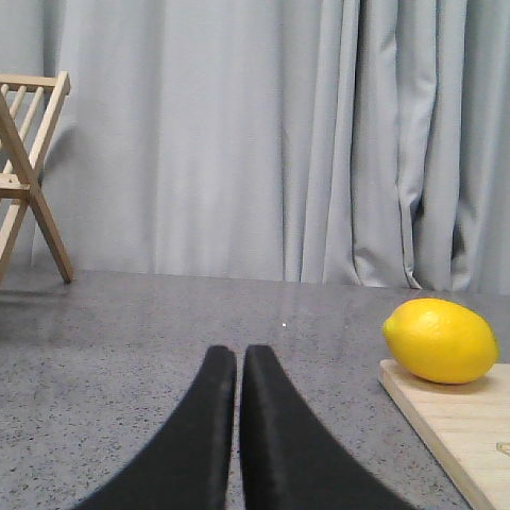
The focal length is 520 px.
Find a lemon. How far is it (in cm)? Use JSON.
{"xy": [444, 342], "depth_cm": 38.9}
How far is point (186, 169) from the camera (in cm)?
79.3
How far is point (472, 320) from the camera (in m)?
0.40
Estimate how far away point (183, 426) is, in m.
0.07
